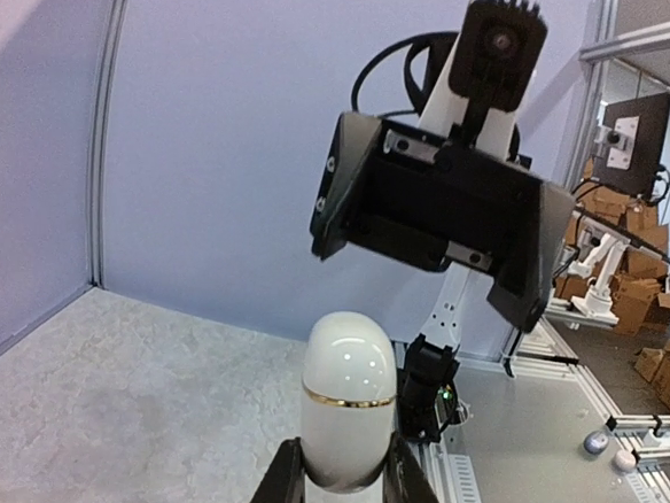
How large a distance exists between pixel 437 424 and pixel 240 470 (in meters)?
0.335

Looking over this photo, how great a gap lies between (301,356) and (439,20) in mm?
713

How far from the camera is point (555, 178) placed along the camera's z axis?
0.727m

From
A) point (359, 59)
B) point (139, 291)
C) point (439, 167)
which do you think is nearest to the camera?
point (439, 167)

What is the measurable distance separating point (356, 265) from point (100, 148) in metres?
0.641

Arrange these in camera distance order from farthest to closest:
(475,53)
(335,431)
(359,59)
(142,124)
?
1. (142,124)
2. (359,59)
3. (475,53)
4. (335,431)

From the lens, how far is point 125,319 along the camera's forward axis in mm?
724

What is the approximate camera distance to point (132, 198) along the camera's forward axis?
0.805 m

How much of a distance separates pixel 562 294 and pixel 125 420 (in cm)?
140.3

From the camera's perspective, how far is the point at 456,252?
0.199 meters

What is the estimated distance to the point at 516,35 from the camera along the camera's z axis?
134mm

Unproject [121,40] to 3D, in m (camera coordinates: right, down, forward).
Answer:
(-0.476, -0.467, 0.694)

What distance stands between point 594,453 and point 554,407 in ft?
0.495

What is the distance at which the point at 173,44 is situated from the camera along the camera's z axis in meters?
0.694

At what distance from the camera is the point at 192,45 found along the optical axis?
2.274ft

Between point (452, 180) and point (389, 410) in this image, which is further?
point (452, 180)

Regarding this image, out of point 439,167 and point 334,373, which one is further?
point 439,167

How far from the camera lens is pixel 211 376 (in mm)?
636

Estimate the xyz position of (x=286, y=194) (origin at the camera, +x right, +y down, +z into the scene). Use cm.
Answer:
(-9.8, -11.4, 77.7)

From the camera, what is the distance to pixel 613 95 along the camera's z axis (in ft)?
11.247

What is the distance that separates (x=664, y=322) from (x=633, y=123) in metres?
4.382

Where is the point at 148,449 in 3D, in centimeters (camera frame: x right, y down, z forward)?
(-25.9, 27.2, 45.1)

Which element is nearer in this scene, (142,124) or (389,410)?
(389,410)
